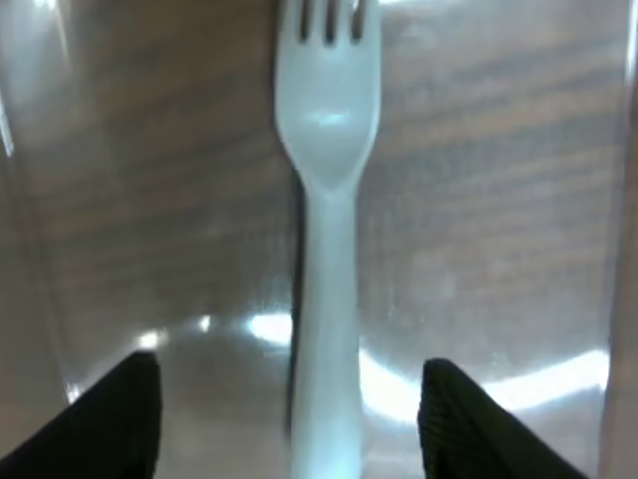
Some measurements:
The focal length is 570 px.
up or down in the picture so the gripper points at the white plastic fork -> up
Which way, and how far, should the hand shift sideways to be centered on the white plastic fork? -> 0.009 meters to the right
